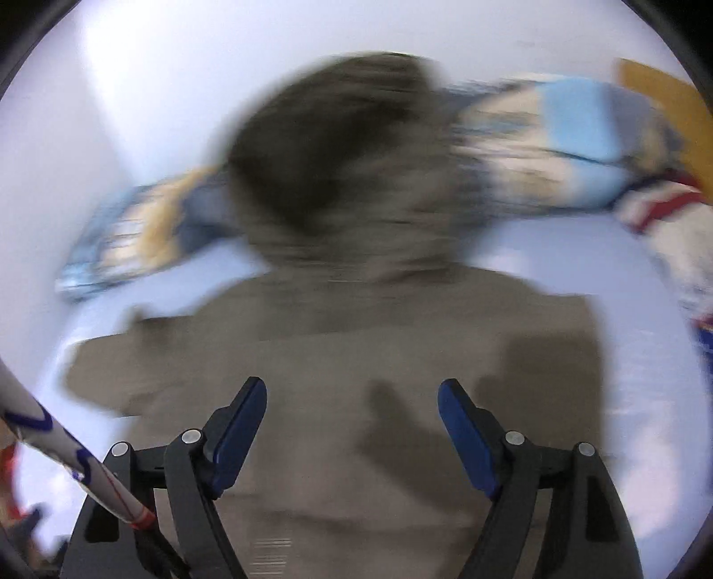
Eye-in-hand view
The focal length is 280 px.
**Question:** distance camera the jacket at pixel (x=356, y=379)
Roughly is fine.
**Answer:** 22 cm

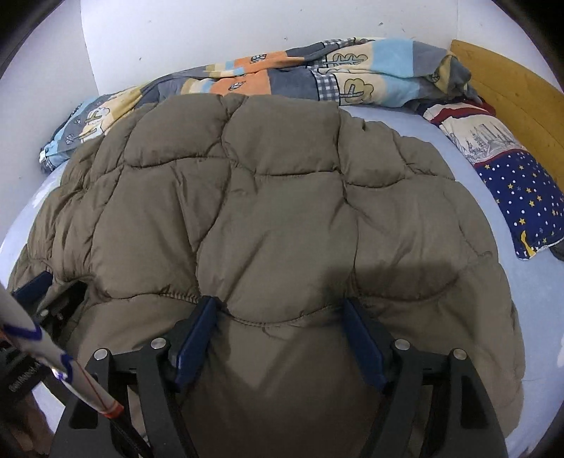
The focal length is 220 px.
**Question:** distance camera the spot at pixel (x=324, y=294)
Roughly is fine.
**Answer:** 10 cm

